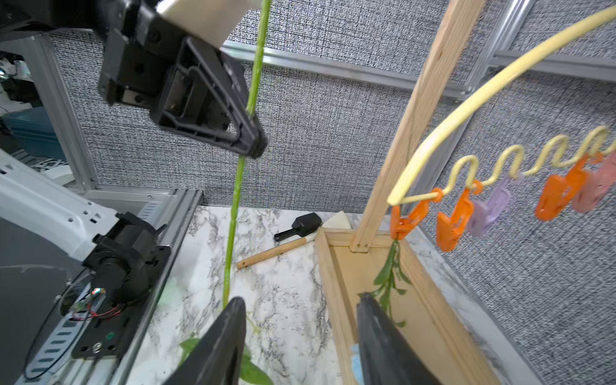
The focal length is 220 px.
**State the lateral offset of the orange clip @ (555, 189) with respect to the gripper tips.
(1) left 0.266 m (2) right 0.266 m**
2

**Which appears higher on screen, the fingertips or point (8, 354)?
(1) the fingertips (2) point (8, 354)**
1

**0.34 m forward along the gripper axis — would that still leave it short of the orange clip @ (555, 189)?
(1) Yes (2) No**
2

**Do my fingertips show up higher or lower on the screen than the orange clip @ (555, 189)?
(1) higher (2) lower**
2

